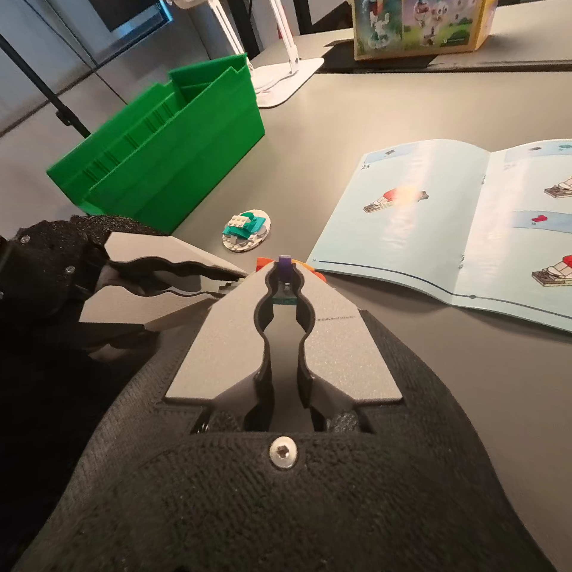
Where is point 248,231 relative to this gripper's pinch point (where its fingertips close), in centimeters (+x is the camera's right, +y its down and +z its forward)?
(-4.2, -5.0, 12.3)

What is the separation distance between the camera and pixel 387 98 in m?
0.34

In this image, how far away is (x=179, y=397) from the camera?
0.07 meters

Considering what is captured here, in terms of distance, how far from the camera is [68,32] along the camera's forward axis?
177.7 centimetres

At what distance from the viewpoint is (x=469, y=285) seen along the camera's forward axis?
0.17m

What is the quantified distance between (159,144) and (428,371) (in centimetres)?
34.7

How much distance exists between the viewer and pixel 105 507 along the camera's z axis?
1.69 inches

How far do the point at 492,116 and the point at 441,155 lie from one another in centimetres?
9.2

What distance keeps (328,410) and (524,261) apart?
0.19m

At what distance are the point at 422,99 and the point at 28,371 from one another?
0.48 metres

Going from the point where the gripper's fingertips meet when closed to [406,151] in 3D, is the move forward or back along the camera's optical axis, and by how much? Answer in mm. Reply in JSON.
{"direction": "forward", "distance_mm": 100}

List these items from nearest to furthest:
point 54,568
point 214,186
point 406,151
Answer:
point 54,568
point 406,151
point 214,186

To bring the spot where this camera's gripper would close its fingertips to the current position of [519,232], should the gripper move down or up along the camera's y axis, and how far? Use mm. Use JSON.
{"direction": "up", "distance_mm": 26}

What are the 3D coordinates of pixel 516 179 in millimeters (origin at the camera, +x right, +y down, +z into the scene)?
(193, -89, 201)

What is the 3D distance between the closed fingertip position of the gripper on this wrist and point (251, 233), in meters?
0.14

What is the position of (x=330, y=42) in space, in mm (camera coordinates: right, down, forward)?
(97, -536, 528)

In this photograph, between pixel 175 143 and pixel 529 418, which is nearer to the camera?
pixel 529 418

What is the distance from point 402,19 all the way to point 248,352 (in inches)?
20.68

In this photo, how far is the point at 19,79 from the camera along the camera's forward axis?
5.721ft

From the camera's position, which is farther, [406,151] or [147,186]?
[147,186]

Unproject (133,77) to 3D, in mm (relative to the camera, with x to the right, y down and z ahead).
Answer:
(-1325, -1812, 2086)

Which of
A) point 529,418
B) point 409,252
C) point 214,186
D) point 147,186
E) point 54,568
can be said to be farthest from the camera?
point 214,186

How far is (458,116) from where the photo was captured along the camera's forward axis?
27.3 centimetres

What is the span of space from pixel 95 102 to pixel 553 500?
3060 mm

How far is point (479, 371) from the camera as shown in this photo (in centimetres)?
15.0

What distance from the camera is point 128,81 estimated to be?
6.830 ft

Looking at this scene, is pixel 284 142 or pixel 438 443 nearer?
pixel 438 443
